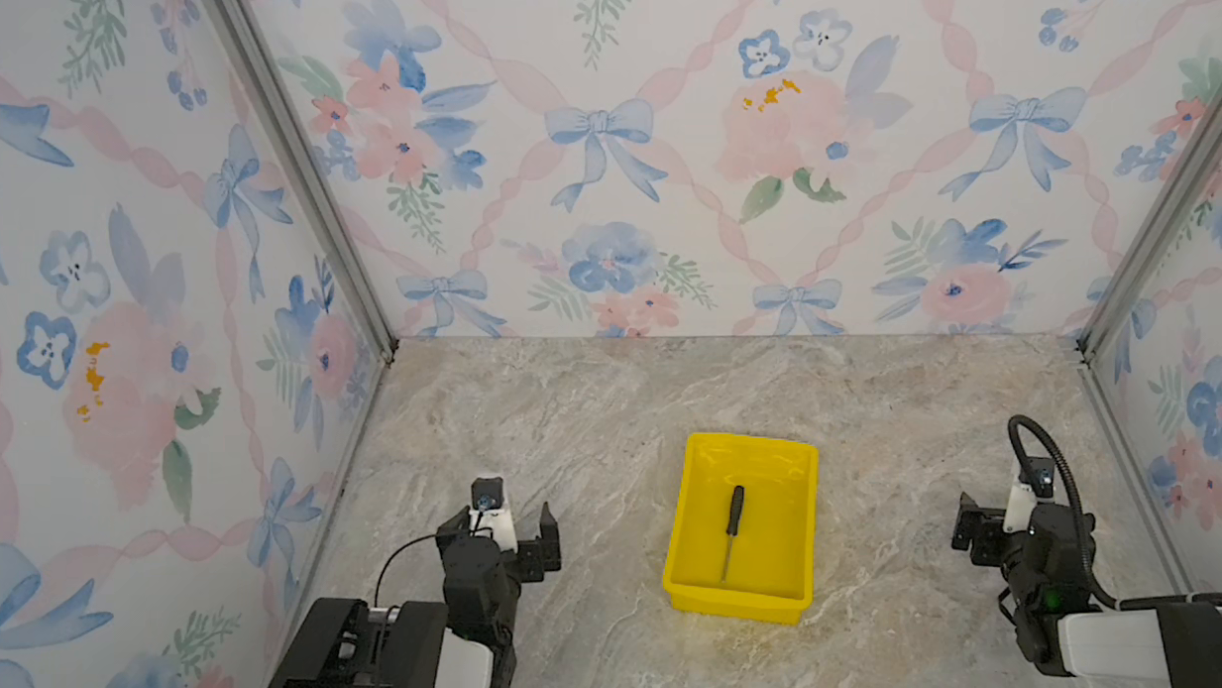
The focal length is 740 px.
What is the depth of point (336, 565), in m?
0.981
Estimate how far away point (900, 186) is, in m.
1.043
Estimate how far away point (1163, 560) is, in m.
0.995
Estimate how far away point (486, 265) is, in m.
1.144
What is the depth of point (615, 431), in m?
1.113
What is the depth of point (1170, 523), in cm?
106.6
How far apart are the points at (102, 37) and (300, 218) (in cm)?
35.8
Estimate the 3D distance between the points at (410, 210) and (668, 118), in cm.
40.1
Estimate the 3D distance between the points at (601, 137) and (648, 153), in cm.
6.7
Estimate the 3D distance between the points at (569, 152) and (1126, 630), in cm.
84.2
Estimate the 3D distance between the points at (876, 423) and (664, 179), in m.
0.477
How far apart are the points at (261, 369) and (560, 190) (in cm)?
45.4
